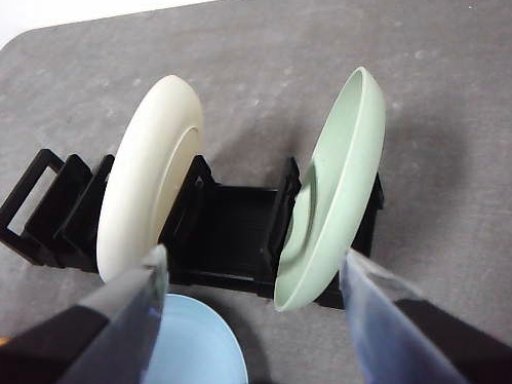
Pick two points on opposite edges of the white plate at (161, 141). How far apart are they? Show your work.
Real span ≈ 17.4 cm
Opposite edges: (99, 274), (189, 86)
Apparent span = √((189 - 99)² + (274 - 86)²) = 208 px
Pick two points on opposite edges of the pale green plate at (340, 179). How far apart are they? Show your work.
Real span ≈ 16.6 cm
Opposite edges: (296, 307), (372, 78)
Apparent span = √((372 - 296)² + (307 - 78)²) = 241 px
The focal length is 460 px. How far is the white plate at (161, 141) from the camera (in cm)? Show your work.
Distance from the camera = focal length × real span / apparent span = 460 × 17.4 / 208 = 38.5 cm
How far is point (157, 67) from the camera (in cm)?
74.2
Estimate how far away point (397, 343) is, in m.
0.09
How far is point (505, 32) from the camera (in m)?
0.54
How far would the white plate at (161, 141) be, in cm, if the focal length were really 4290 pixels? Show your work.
Distance from the camera = focal length × real span / apparent span = 4290 × 17.4 / 208 = 358.9 cm
